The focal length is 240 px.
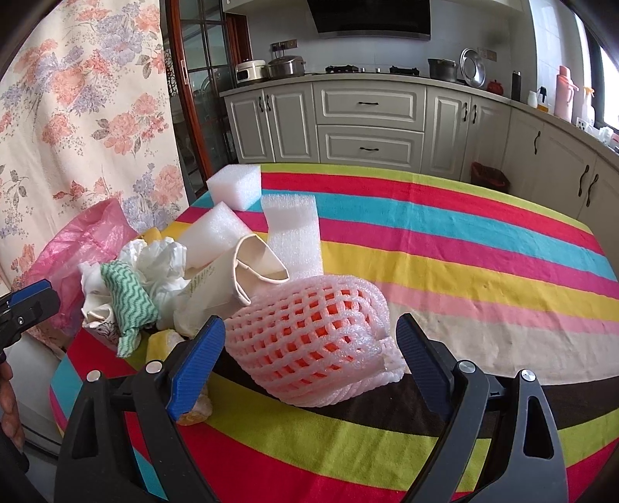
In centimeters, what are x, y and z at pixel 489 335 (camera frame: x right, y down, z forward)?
(15.5, 6.9, 15.6)

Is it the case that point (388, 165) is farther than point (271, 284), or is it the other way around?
point (388, 165)

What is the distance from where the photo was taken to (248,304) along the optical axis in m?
0.135

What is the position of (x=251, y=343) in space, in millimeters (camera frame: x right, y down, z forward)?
(-32, 48, 120)

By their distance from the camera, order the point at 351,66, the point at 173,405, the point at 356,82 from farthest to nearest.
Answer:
1. the point at 351,66
2. the point at 356,82
3. the point at 173,405

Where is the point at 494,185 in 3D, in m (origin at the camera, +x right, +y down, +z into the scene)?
(1.065, -0.407, 1.039)

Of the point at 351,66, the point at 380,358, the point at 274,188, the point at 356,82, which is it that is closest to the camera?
the point at 380,358

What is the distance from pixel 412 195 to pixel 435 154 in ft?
4.378

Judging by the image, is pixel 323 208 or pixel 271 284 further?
pixel 323 208

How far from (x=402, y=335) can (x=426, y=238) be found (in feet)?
0.614

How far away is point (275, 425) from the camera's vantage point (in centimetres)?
13.5

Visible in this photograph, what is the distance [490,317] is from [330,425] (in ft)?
0.550

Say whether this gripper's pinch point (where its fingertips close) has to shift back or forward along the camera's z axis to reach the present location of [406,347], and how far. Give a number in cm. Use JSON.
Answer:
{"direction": "back", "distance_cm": 3.3}

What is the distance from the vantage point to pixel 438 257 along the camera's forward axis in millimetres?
231

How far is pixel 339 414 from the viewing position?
0.449 feet

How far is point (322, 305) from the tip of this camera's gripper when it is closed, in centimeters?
2.1

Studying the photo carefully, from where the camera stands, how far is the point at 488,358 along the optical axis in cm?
14.2

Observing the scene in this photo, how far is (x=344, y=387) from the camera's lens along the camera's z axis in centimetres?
11.2

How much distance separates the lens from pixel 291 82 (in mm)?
1322

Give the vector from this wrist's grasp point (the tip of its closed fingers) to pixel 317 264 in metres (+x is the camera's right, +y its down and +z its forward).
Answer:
(0.005, -0.029, 0.076)

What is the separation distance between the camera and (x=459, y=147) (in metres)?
1.217

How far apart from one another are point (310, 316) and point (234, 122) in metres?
2.014

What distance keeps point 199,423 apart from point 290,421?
7.2cm

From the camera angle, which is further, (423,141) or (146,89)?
(423,141)

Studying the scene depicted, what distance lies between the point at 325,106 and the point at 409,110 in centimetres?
55.7

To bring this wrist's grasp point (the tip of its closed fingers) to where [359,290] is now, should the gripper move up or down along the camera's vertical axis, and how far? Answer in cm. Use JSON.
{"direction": "up", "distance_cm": 1.9}

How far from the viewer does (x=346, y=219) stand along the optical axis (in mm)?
295
